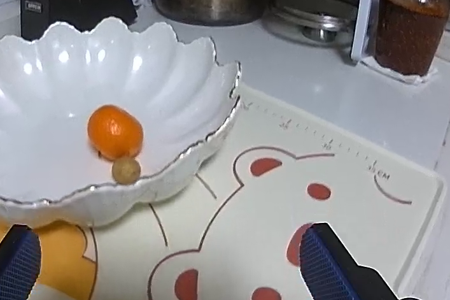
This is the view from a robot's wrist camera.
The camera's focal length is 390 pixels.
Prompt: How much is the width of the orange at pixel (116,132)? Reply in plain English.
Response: A gripper closing on the orange at pixel (116,132) needs an opening of about 0.05 meters.

